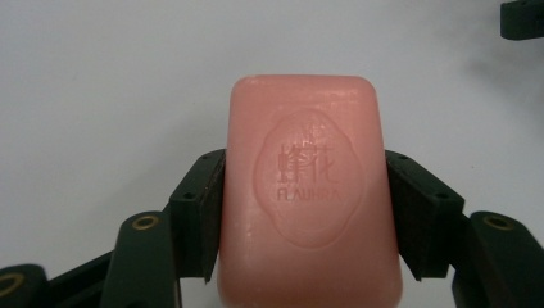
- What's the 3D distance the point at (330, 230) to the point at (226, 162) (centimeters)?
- The estimated distance from the point at (226, 162) to the point at (330, 230) is 3.7 centimeters.
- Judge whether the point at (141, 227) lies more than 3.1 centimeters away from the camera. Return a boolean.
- True
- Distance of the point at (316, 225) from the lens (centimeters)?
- From the viewpoint of this photo, the point at (316, 225) is 7.7 centimeters away.
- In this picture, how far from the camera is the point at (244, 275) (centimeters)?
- The point at (244, 275) sits 7.4 centimeters from the camera.
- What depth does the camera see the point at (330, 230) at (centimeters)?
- From the viewpoint of this photo, the point at (330, 230) is 7.7 centimeters away.
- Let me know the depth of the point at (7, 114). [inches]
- The estimated depth of the point at (7, 114) from the camera is 6.6 inches.
